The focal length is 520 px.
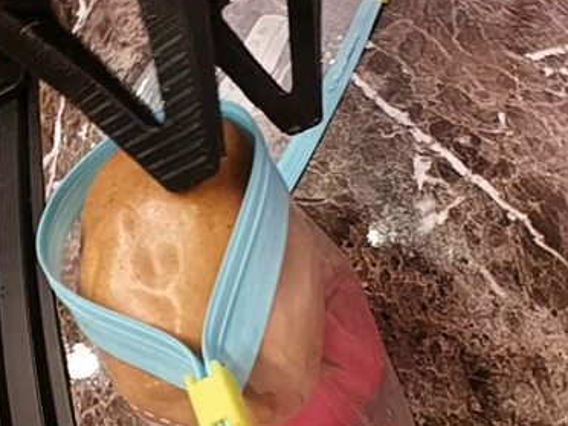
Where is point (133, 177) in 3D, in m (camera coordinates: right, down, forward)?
(-0.037, -0.009, 0.124)

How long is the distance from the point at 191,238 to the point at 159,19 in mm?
47

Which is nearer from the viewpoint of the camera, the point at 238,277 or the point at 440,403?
the point at 238,277

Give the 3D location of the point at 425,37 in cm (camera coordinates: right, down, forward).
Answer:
(8.6, -10.6, 29.7)

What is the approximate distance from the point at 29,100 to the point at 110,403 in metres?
0.24

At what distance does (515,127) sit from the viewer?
255 mm

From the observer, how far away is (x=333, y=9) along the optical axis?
1.060 ft

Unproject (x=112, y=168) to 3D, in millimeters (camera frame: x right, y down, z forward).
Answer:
(-45, -12, 131)

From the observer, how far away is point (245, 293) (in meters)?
0.11

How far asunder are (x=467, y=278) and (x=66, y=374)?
19.9cm

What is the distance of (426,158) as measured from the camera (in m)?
0.26

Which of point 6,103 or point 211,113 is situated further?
point 6,103

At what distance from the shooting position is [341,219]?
250mm

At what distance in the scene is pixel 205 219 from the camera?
11.4cm

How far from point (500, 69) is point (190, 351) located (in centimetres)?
25.0

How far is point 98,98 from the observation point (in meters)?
0.11

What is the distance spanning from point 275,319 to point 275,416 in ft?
0.08

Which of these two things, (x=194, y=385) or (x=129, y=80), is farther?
(x=129, y=80)

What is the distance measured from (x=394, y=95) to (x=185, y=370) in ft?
0.71

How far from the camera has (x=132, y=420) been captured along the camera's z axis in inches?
8.66

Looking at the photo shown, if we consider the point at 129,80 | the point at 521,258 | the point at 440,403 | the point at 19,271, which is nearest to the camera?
the point at 440,403

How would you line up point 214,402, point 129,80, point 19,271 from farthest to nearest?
1. point 129,80
2. point 19,271
3. point 214,402

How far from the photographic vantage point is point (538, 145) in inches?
9.72
